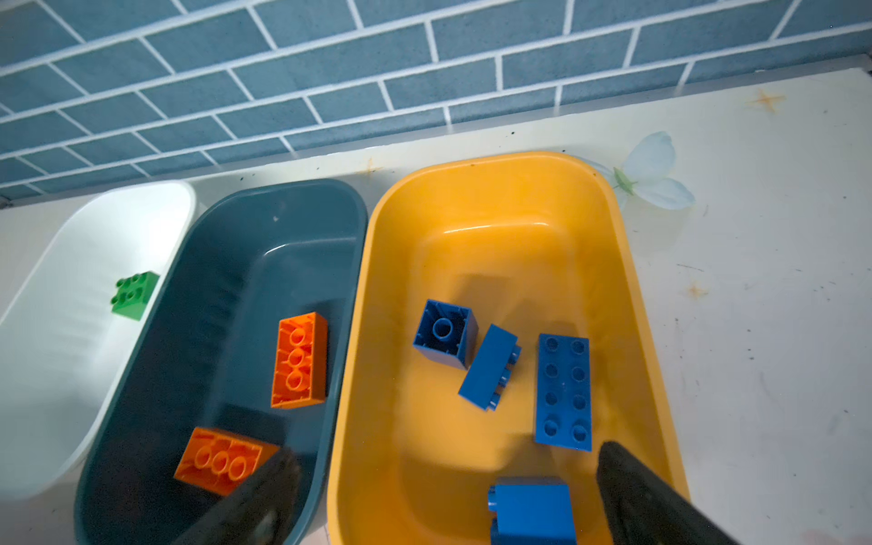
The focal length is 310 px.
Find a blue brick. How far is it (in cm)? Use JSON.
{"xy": [564, 417], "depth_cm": 18.6}
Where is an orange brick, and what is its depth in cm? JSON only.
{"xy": [301, 350], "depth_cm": 23.9}
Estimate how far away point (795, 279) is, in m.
0.21
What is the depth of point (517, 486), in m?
0.17
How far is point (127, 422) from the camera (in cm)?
20.8
